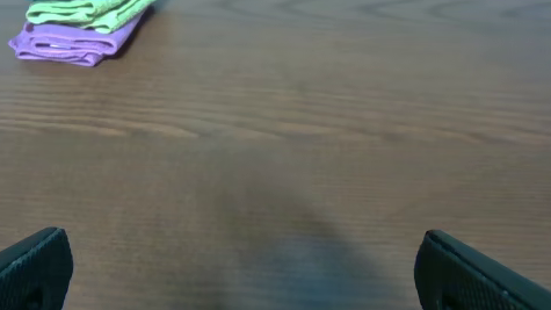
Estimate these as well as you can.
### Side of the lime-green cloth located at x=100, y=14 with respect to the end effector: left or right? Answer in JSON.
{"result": "left"}

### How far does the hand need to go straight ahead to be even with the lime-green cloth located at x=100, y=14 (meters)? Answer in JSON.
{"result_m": 0.334}

